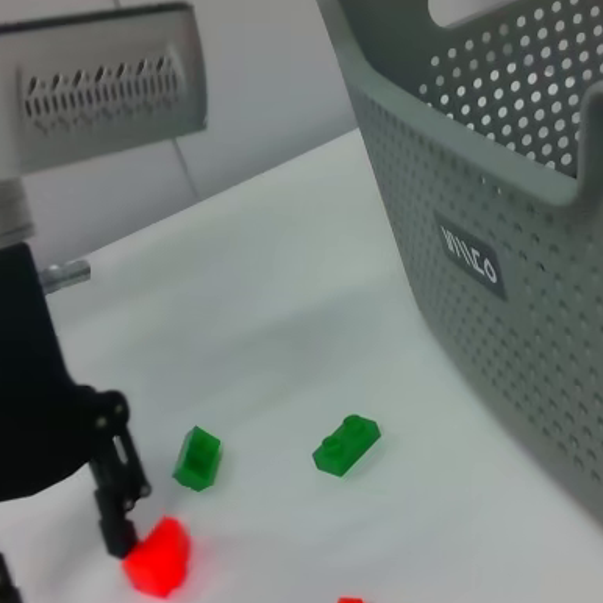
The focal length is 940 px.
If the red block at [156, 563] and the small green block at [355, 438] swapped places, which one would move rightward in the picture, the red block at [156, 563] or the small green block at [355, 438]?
The red block
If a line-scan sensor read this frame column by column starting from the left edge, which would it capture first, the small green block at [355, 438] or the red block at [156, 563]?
The red block
